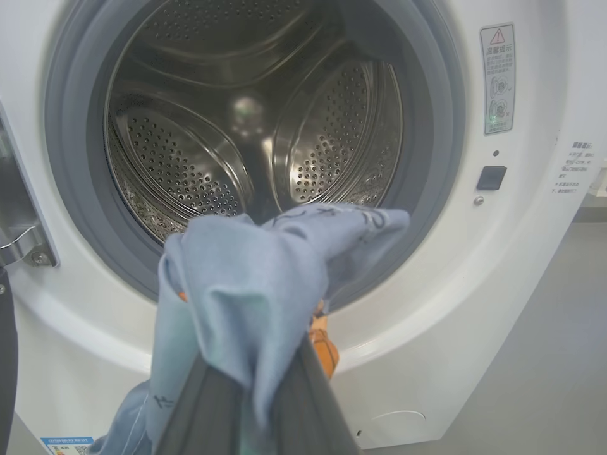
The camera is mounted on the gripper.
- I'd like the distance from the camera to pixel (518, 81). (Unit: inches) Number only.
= 10.3
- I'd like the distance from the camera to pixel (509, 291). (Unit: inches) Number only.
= 14.2
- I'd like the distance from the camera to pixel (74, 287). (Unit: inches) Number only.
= 11.1
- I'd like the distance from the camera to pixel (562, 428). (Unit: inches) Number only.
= 23.1
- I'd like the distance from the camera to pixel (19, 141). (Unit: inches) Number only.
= 8.1
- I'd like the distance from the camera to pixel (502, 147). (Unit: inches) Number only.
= 11.4
